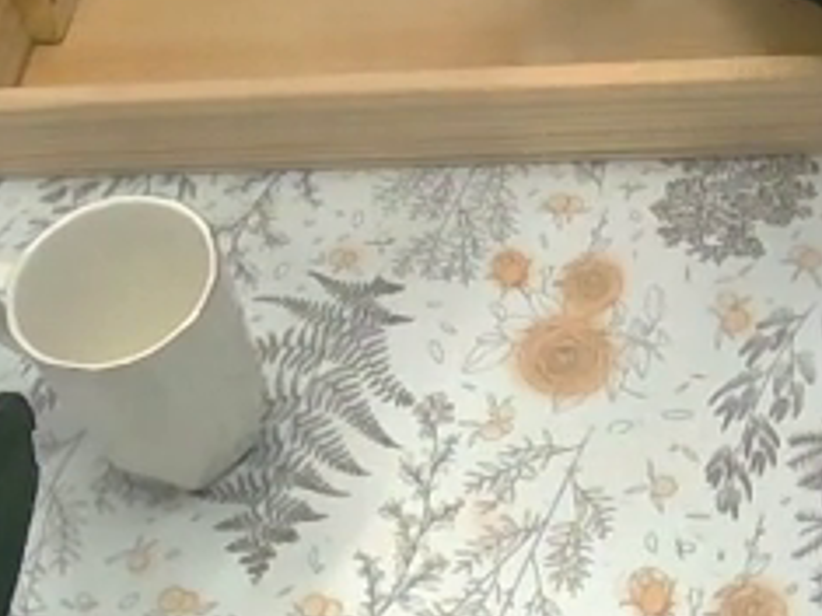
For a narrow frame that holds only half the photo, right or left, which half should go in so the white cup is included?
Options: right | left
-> left
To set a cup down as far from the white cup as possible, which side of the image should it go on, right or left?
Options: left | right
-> right
